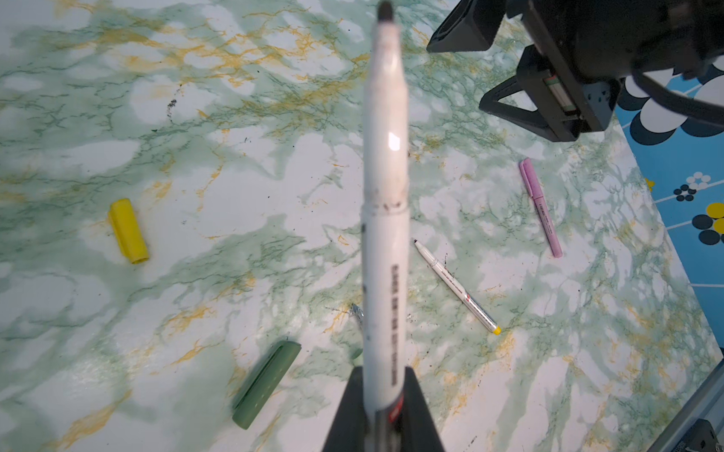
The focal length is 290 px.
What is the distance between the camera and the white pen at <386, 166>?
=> 0.050 m
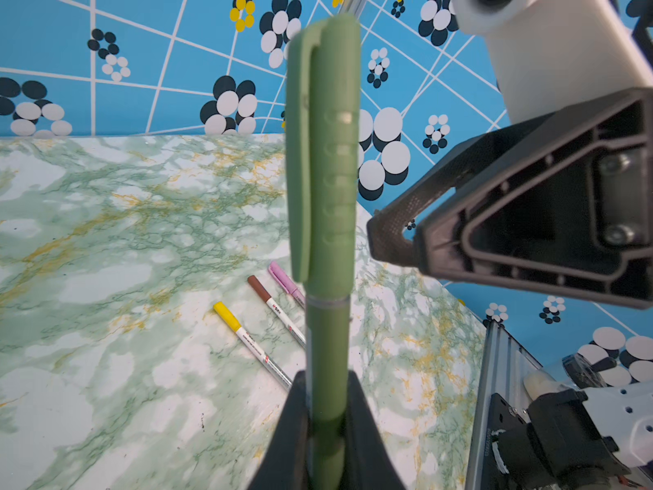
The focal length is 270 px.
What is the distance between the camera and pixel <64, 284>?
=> 0.284 m
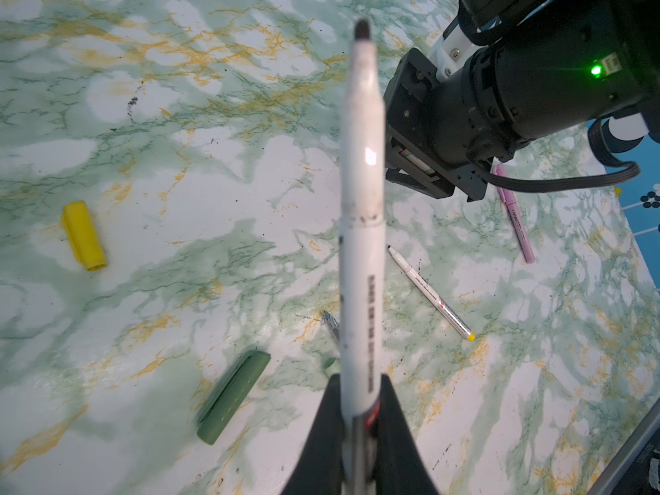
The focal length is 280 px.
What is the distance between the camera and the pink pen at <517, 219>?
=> 0.355 m
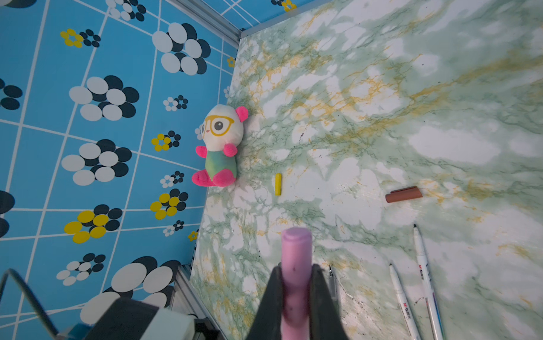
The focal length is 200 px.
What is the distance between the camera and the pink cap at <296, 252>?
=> 0.079 m
